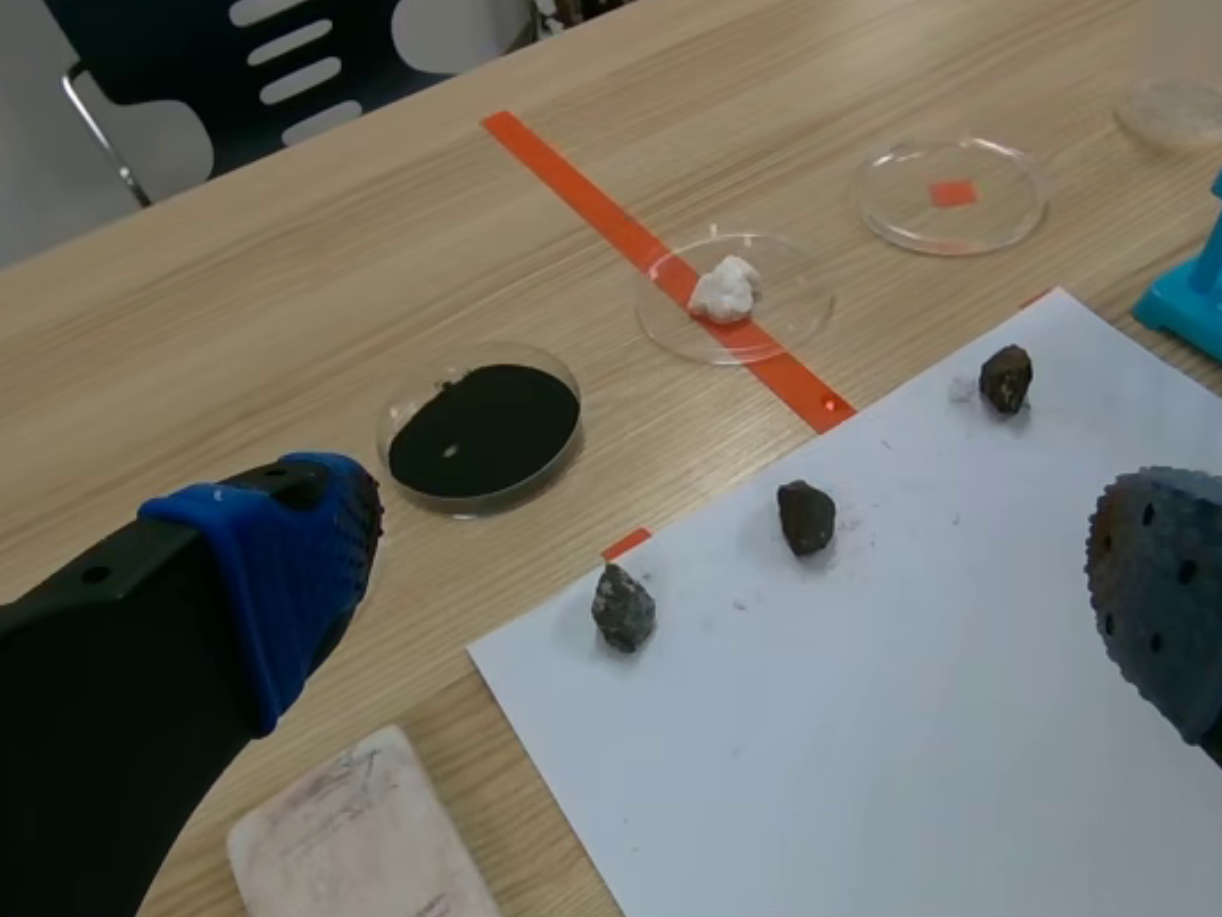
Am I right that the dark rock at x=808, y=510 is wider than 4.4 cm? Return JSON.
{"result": false}
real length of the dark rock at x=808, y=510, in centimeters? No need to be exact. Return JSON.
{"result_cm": 3}
